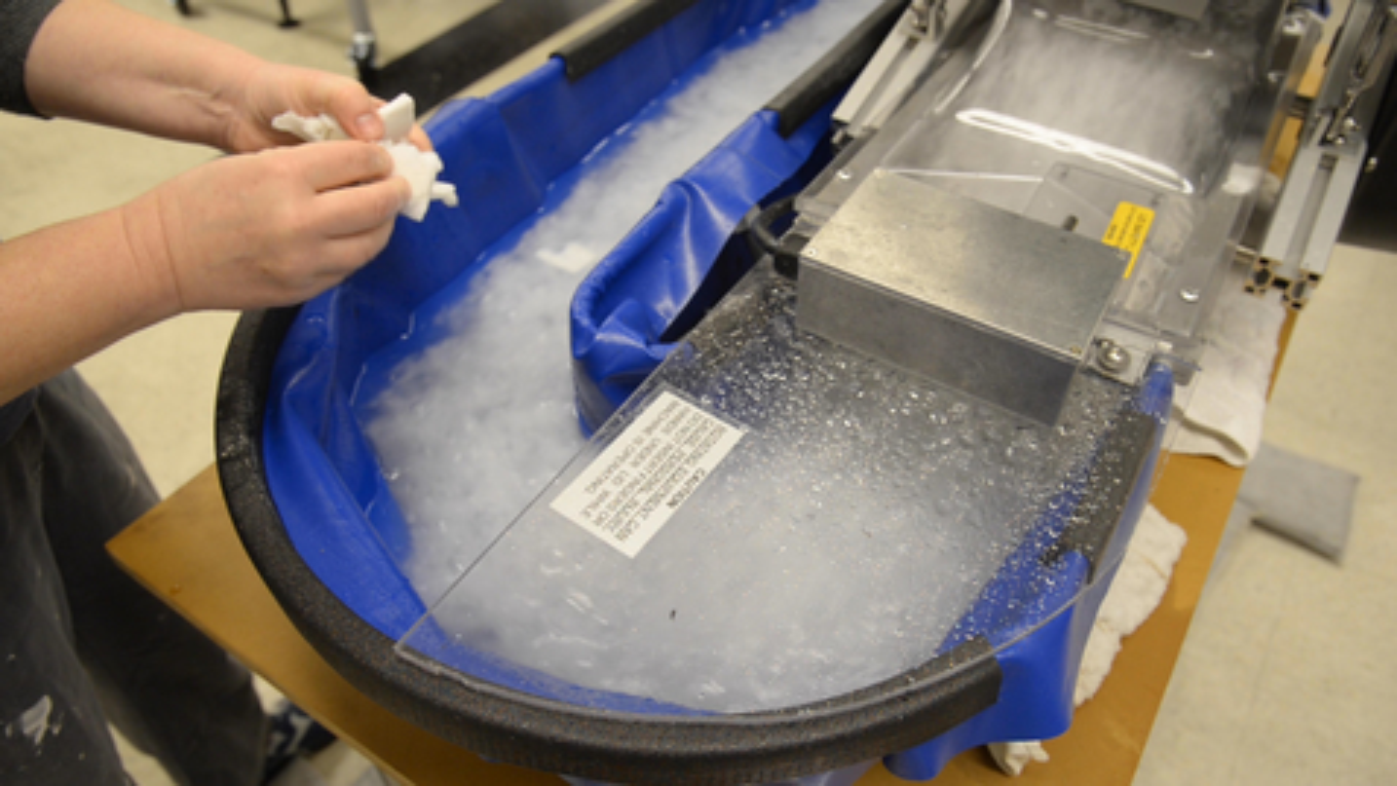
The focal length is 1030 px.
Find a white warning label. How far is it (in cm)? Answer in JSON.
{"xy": [647, 471], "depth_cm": 51.7}
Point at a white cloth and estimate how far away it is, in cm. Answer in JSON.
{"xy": [1114, 617], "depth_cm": 65.0}
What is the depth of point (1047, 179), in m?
0.65
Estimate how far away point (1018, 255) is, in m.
0.52
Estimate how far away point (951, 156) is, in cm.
67.5
